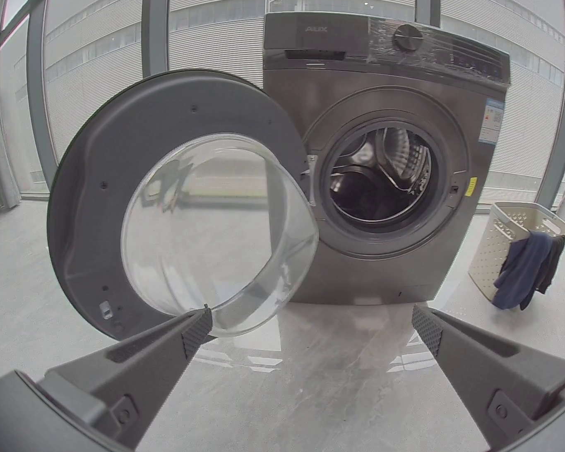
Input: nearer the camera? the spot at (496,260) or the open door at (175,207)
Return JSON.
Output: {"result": "open door at (175,207)"}
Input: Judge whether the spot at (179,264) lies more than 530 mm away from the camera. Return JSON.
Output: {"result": false}
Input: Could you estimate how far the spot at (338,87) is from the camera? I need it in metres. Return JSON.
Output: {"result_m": 0.37}
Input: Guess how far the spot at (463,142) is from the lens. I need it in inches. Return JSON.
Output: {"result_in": 15}
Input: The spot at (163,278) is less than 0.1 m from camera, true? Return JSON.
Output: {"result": false}
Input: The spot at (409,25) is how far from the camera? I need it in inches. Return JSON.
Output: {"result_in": 10}
